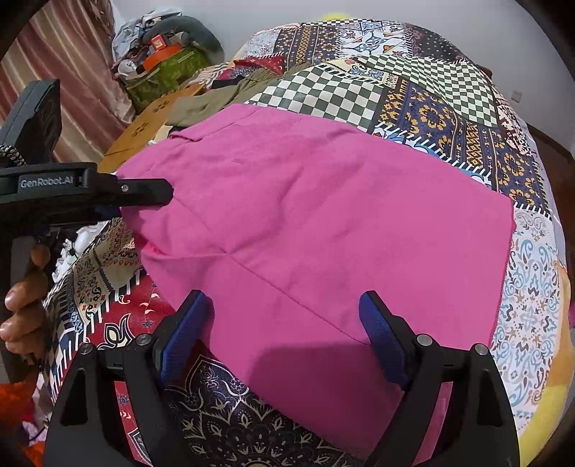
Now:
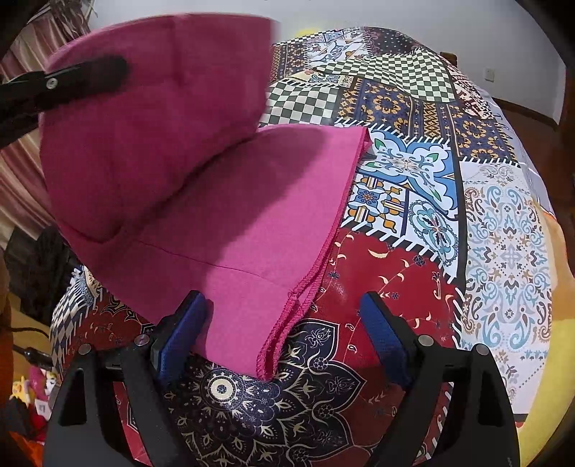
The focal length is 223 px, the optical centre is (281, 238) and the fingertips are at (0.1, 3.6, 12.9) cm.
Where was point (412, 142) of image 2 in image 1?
[453, 167]
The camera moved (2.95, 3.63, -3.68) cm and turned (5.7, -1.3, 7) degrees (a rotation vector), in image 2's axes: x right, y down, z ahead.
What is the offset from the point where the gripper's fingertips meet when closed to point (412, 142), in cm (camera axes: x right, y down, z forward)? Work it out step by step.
In image 1: (453, 167)
Lens distortion: too large to triangulate
Depth ~ 24.5 cm
Right of the camera ~ 17.8 cm
Down from the camera ~ -13.0 cm
From the fingertips = (right, down, depth) - fingertips = (17.8, -13.0, 24.5) - (0.1, 3.6, 12.9) = (17.7, -16.6, 11.6) cm
Between the fingers? no
